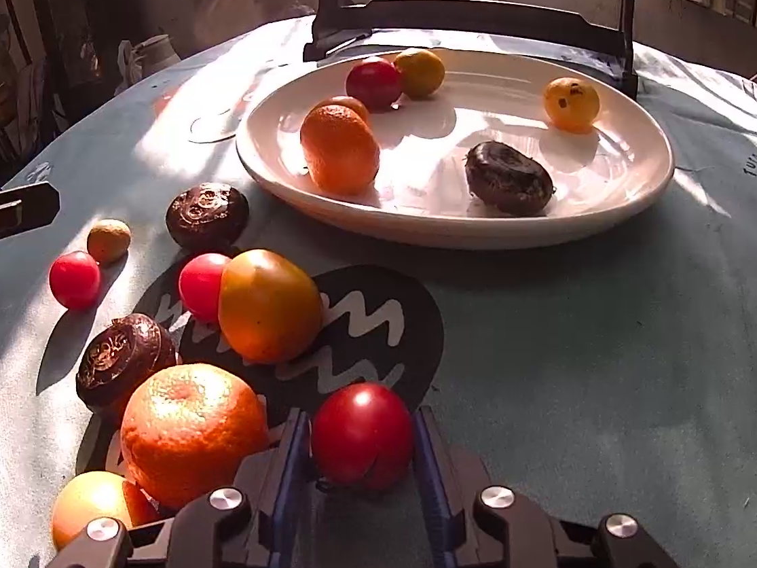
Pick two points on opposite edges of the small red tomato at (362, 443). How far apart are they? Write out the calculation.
Physical size ~ 2.9 cm
Endpoints: (362, 383), (362, 488)
Size in the image = 488 - 383 = 105 px
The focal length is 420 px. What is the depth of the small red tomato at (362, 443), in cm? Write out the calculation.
Depth = focal length * physical size / size in the image = 420 * 2.9 / 105 = 11.6 cm
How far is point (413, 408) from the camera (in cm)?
13.5
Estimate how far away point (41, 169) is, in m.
0.330
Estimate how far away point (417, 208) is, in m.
0.192
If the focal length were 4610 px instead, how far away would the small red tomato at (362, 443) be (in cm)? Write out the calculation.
Depth = focal length * physical size / size in the image = 4610 * 2.9 / 105 = 127.3 cm
